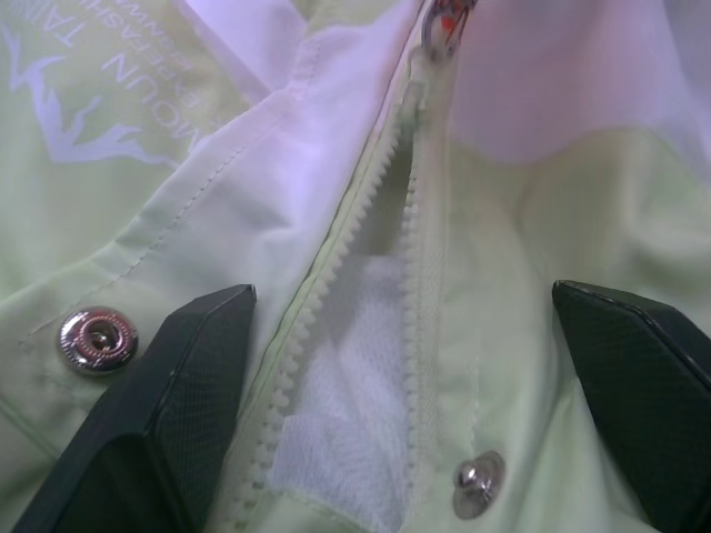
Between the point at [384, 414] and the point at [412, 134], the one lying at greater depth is the point at [412, 134].
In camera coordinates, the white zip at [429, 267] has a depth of 4.0 inches.
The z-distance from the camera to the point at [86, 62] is 5.0 inches.
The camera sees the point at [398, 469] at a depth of 3.3 inches.
